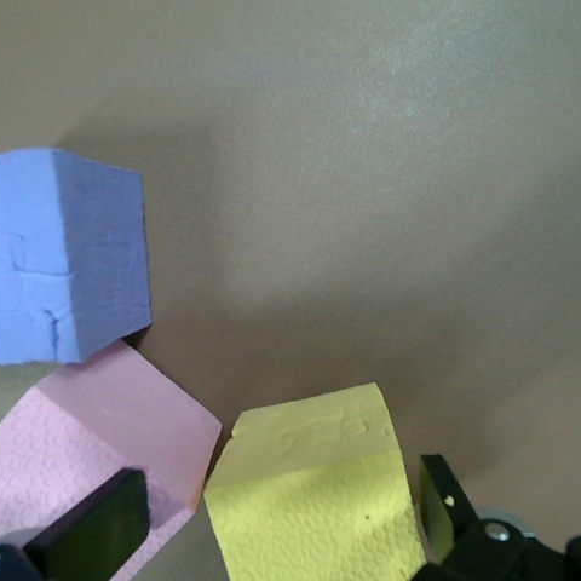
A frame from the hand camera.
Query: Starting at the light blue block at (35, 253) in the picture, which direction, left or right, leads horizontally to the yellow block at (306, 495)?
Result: Right.
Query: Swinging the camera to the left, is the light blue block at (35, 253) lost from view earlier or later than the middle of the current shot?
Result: Later.
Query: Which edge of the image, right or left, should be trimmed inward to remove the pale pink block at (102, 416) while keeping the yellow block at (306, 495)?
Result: Left.
